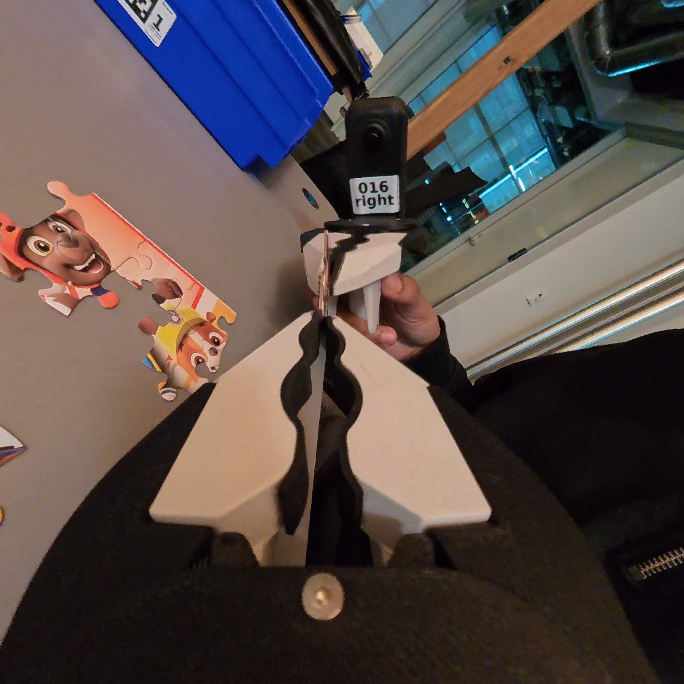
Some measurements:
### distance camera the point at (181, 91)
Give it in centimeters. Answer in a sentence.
From the viewpoint of this photo, the point at (181, 91) is 32.5 centimeters away.

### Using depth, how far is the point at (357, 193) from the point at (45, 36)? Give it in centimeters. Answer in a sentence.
The segment joining the point at (357, 193) and the point at (45, 36) has a length of 22.1 centimeters.

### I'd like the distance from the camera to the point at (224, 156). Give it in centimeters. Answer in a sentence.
The camera depth at the point at (224, 156) is 34.8 centimeters.

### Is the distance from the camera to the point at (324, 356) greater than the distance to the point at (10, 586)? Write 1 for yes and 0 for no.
1

